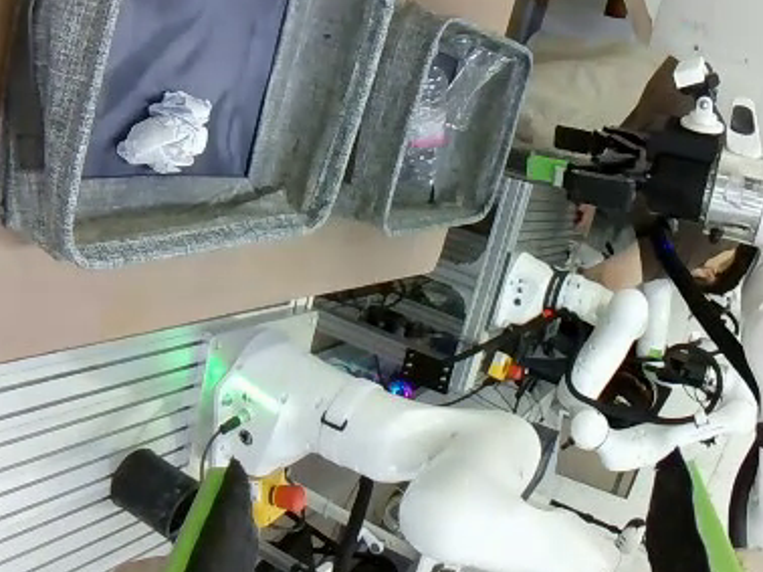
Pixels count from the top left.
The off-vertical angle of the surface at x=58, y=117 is 2 degrees.
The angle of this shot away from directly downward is 66 degrees.
